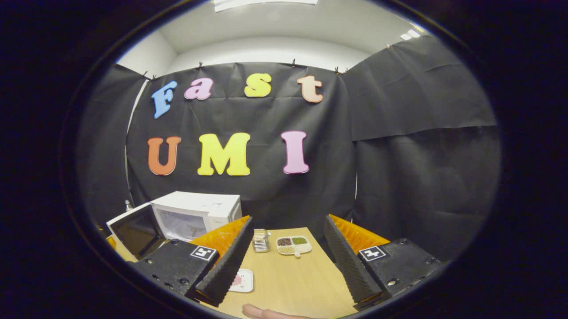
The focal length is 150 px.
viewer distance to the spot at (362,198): 853 mm
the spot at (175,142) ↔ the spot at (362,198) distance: 1343 mm
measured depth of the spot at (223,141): 821 mm
